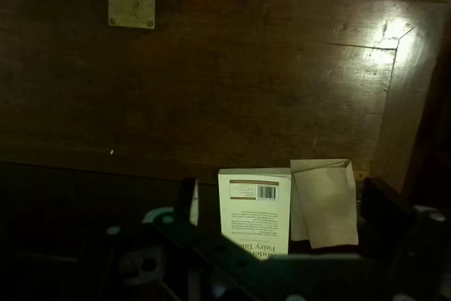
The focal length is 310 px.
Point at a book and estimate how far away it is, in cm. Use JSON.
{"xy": [256, 208], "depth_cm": 54.7}
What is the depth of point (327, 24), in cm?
45.9
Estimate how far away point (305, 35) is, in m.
0.47
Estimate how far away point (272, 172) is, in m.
0.54
